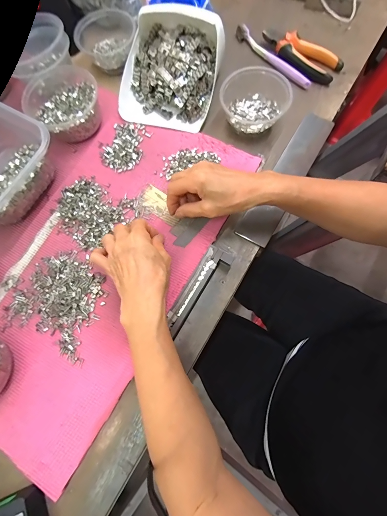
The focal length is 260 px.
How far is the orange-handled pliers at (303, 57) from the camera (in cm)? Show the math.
Edge pixels: (263, 30), (331, 82)
Physical span parallel to the image plane ≈ 15.1 cm
Span in the image = √((331 - 263)² + (82 - 30)²) = 86 px
Distance from the camera = focal length · physical span / span in the image = 260 · 15.1 / 86 = 45.7 cm
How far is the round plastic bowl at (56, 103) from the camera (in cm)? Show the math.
Edge pixels: (21, 103), (99, 103)
Physical span parallel to the image plane ≈ 12.8 cm
Span in the image = 99 - 21 = 78 px
Distance from the camera = focal length · physical span / span in the image = 260 · 12.8 / 78 = 42.7 cm
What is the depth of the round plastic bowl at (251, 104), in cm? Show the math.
Edge pixels: (219, 100), (292, 100)
Physical span parallel to the image plane ≈ 11.8 cm
Span in the image = 292 - 219 = 73 px
Distance from the camera = focal length · physical span / span in the image = 260 · 11.8 / 73 = 42.0 cm
